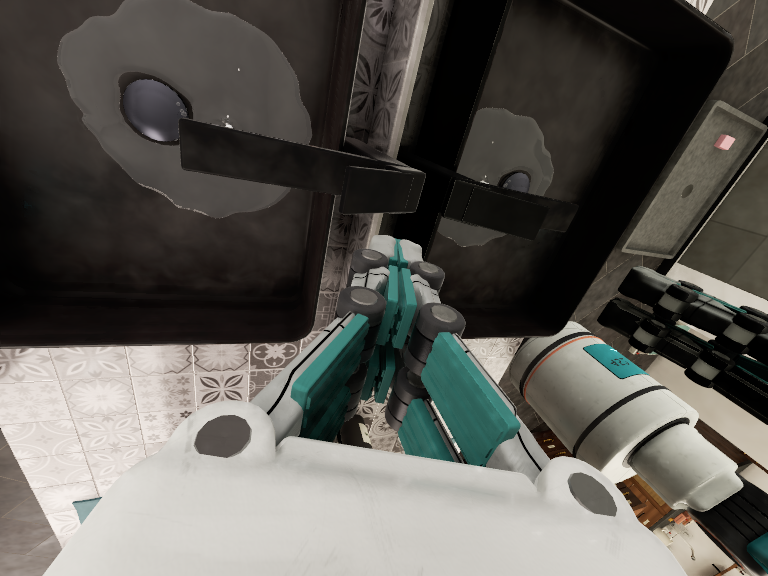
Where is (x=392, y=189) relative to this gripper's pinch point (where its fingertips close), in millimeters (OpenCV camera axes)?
(6, -89, 118)

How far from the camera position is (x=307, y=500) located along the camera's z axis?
0.041 m

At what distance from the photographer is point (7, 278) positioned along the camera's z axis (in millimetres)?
410

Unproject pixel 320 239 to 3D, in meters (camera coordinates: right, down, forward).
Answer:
(-0.086, -0.065, 0.416)

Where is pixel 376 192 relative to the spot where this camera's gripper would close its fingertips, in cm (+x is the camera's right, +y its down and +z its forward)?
(-0.7, -8.2, 10.5)

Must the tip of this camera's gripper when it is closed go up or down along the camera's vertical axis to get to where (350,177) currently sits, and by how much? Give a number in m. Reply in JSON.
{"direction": "up", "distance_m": 0.085}

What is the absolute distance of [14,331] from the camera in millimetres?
370

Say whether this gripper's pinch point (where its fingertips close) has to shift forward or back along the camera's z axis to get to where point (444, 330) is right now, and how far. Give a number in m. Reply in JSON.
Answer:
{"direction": "back", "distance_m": 0.058}

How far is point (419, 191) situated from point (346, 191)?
9.2 cm

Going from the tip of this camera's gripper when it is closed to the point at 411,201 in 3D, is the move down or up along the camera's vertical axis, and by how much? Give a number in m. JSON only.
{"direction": "up", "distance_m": 0.087}

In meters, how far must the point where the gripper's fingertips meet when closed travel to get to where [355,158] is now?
0.182

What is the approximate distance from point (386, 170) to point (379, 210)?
3.3 cm

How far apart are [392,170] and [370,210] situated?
0.043m

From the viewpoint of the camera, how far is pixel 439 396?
86 mm

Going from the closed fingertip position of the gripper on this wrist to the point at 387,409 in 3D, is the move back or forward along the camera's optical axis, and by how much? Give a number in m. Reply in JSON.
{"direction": "back", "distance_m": 0.035}

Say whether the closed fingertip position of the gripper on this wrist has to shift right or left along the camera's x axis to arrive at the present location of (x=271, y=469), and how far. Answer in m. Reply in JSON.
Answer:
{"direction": "left", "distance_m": 0.017}

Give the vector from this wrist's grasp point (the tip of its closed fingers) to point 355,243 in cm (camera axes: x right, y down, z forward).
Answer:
(-4.9, -7.9, 37.6)

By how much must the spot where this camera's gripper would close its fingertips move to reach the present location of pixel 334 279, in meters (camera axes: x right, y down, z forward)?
(-0.097, -0.020, 0.452)

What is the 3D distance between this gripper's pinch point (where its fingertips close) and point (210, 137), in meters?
0.203

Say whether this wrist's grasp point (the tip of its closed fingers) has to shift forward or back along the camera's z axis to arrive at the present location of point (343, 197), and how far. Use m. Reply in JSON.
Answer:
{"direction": "forward", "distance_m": 0.086}
